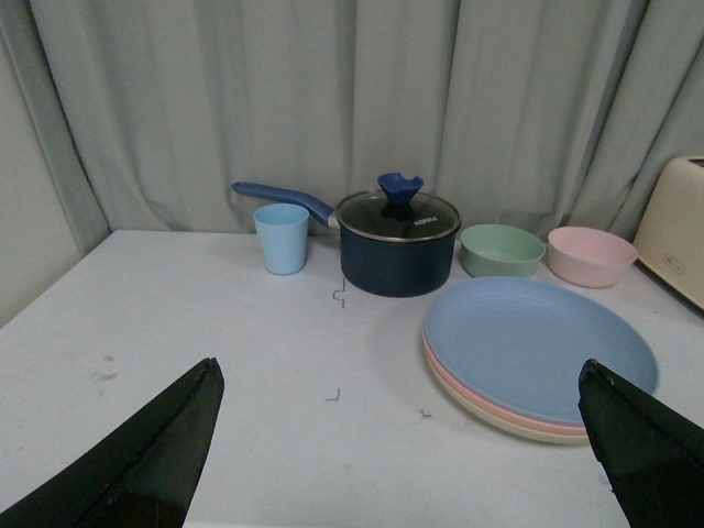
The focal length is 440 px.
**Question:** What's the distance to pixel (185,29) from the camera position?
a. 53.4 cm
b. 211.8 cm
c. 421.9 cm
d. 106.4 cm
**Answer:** a

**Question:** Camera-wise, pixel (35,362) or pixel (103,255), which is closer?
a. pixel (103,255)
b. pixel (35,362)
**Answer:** b

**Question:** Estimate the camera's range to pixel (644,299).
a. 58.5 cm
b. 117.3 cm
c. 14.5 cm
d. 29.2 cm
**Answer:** a

